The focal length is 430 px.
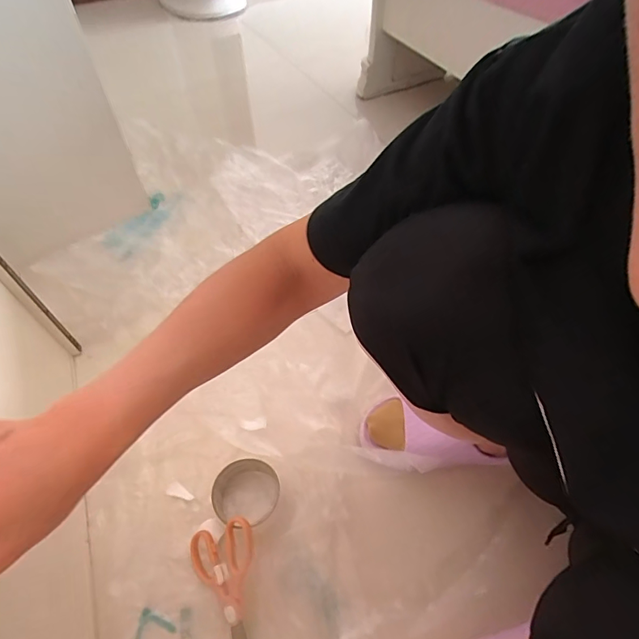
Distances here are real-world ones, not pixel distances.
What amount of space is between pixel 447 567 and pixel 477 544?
0.044 m

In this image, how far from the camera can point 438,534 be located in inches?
19.86

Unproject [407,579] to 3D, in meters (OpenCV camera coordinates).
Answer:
(0.096, 0.286, 0.476)

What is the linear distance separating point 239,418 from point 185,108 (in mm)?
890

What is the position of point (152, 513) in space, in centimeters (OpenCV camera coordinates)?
(-19.6, 22.8, 50.7)

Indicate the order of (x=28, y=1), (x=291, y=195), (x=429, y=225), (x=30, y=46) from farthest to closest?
(x=291, y=195)
(x=30, y=46)
(x=28, y=1)
(x=429, y=225)

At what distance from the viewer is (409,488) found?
53.2 centimetres

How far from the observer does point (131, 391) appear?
0.884 ft

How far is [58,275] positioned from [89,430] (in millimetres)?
528

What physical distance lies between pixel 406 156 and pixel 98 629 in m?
0.525

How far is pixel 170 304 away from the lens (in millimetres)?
698

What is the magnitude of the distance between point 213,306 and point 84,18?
1083 mm

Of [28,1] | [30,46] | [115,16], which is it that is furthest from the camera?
[115,16]

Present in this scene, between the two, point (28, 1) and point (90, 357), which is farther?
point (90, 357)

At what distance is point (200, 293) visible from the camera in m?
0.326

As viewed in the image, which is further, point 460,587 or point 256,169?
point 256,169

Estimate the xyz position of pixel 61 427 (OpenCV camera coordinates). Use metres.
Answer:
(-0.142, 0.060, 0.239)

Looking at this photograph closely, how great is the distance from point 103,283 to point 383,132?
753mm

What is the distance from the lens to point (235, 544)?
460 mm

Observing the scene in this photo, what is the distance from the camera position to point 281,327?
37.2cm

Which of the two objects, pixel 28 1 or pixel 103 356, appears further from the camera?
pixel 103 356

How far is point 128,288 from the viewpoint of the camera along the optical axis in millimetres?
667

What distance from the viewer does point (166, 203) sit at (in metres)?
0.799
